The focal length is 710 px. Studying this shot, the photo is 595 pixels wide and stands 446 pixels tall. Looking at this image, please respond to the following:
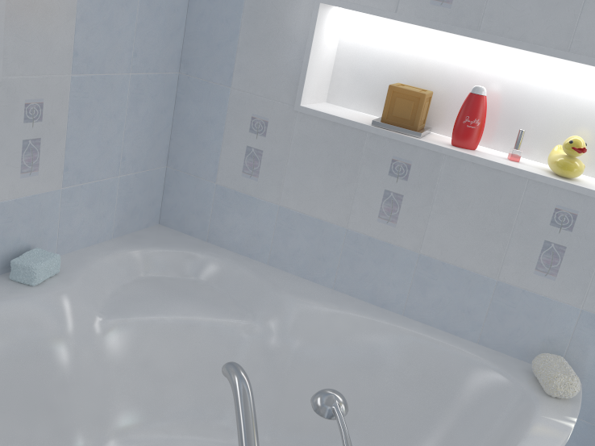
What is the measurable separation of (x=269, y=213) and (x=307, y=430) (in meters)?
0.73

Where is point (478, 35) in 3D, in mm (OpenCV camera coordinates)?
(508, -526, 2004)

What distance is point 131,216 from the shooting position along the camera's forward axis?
2.49 meters

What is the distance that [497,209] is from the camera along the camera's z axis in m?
2.08

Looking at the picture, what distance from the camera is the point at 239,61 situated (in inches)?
93.3

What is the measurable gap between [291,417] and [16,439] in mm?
776

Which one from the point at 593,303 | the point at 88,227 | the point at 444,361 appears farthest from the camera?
the point at 88,227

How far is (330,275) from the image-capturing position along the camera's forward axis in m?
2.38

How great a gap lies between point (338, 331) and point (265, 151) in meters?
0.64

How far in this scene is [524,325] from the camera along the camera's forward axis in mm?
2109

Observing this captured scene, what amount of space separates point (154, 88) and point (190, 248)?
21.5 inches

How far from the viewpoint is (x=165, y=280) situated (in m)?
2.41

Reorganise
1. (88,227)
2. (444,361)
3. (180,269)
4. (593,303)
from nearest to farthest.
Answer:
(593,303), (444,361), (88,227), (180,269)

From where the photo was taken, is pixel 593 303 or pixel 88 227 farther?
pixel 88 227

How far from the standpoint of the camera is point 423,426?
2.14 m

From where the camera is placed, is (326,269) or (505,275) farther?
(326,269)

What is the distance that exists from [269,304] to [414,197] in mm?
569

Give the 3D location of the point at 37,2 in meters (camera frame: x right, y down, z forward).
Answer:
(-0.65, -0.55, 1.86)

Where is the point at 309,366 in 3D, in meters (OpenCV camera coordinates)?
(0.04, 0.44, 2.19)

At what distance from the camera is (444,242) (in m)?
2.17

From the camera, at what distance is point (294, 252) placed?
2420 mm

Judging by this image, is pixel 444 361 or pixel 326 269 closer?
pixel 444 361

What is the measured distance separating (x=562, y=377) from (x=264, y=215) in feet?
3.57
